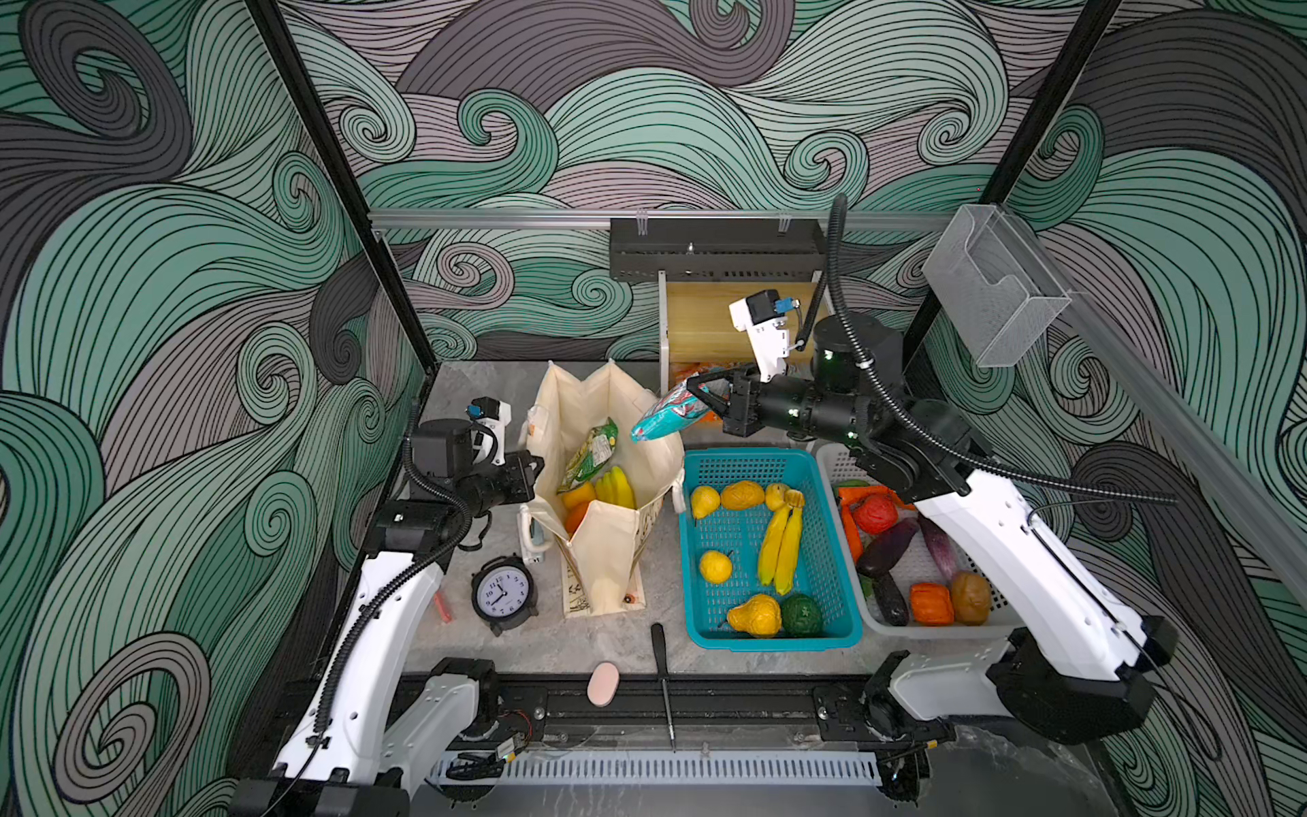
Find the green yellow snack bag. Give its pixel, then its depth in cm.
(596, 449), 94.4 cm
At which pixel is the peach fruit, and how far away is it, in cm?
(585, 493), 93.2 cm
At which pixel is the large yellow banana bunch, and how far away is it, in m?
(615, 487), 0.925 m
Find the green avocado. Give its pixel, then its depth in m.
(801, 614), 0.794 m
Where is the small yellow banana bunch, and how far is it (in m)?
(778, 553), 0.892 m
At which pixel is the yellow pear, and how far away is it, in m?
(759, 615), 0.784 m
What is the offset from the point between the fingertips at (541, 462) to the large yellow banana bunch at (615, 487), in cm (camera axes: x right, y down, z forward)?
10.3, 6.6, 16.9
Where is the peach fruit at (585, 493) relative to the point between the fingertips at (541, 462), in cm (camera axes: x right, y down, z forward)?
4.7, 7.9, 17.6
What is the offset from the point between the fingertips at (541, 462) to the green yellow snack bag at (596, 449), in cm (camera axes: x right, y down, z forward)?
6.7, -0.2, 18.8
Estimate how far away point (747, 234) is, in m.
0.97
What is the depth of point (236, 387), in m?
0.69
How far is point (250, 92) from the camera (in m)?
0.71
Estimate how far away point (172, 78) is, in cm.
59.1
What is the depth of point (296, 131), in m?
0.81
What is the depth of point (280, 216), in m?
0.77
